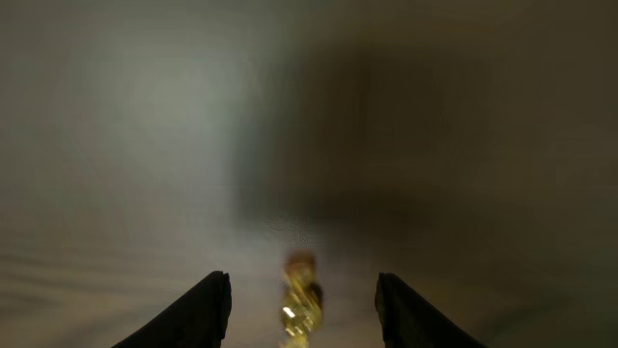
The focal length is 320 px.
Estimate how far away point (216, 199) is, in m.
0.155
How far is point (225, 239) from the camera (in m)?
0.160
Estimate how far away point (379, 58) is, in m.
0.143
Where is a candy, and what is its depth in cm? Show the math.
Position in the image: (301, 297)
Opposite edges: (282, 298), (323, 300)
Apparent size = sqrt((323 - 282)^2 + (300 - 298)^2) = 41 px
Real size ≈ 2.2 cm
Depth = focal length * real size / apparent size = 320 * 2.2 / 41 = 17.2 cm
